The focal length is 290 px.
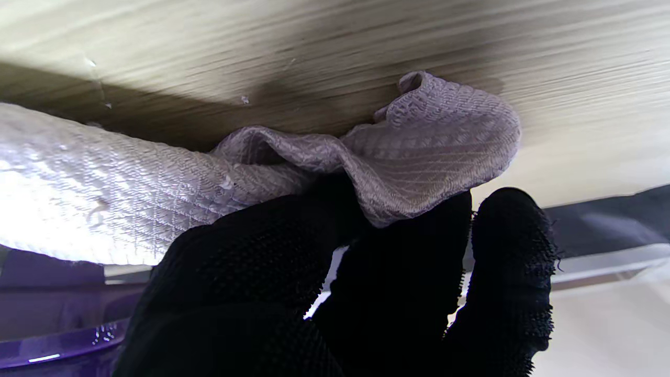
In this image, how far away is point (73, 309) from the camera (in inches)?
6.38

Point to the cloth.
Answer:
(367, 152)

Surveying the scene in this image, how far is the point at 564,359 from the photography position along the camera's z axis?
0.422 metres

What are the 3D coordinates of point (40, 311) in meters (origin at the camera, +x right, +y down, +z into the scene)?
(-0.158, 0.065, 0.156)

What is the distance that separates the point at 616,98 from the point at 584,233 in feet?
1.786

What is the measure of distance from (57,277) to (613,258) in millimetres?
754

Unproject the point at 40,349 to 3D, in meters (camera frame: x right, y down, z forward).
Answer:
(-0.145, 0.079, 0.142)

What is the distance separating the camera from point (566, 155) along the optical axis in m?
0.175

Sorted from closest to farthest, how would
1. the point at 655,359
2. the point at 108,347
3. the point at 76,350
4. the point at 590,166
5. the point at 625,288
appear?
the point at 76,350 → the point at 108,347 → the point at 590,166 → the point at 655,359 → the point at 625,288

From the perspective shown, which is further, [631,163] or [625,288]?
[625,288]

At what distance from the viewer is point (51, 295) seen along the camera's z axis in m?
0.164

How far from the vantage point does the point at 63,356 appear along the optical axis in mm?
147

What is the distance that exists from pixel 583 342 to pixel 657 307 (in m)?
0.169

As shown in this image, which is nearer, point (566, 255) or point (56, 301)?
point (56, 301)

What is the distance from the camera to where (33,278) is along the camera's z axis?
167 millimetres

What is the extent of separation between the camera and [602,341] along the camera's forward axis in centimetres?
43.6

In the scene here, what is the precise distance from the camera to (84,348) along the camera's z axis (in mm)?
152

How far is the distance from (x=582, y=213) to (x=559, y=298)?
165 millimetres
